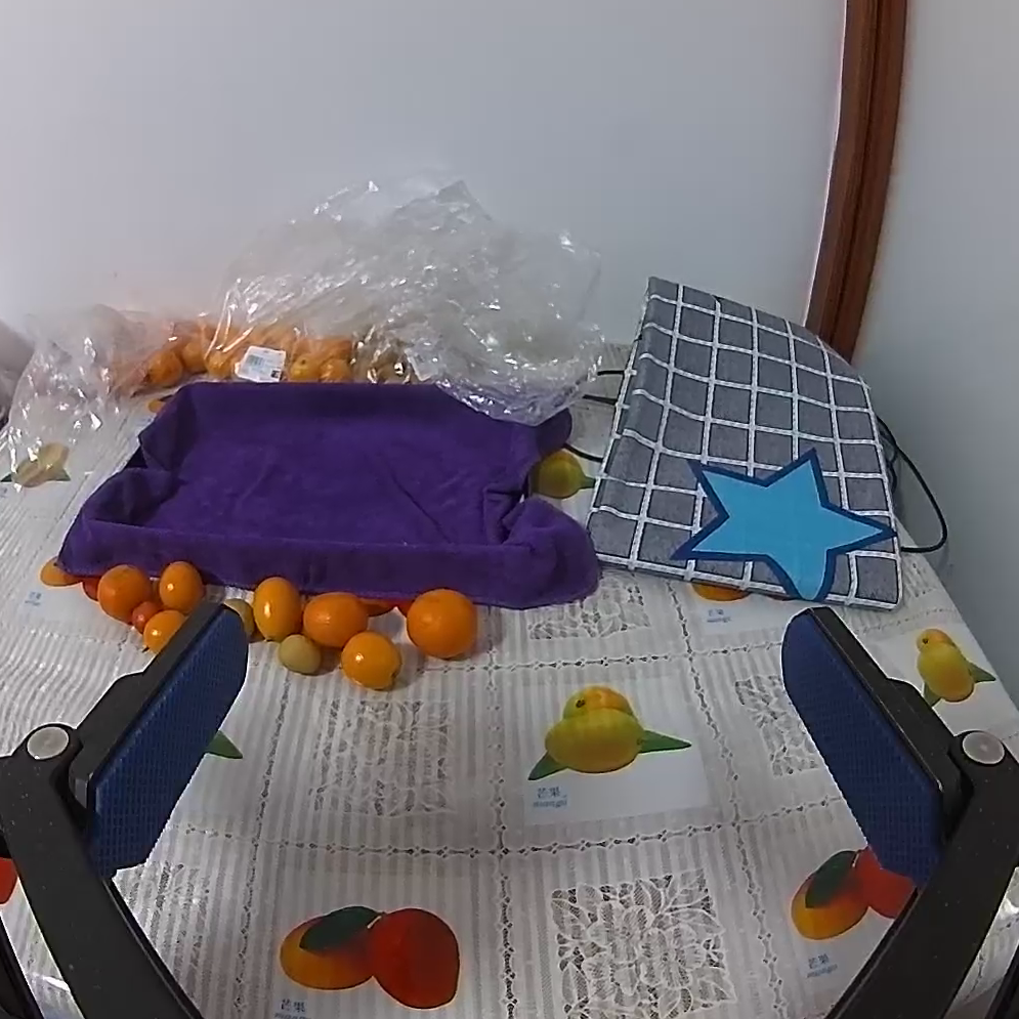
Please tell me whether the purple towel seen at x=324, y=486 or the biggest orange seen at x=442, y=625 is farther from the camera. The purple towel.
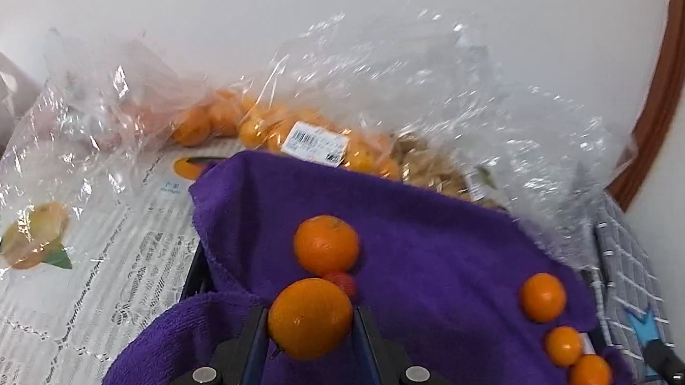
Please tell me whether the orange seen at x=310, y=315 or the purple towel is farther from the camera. The purple towel.
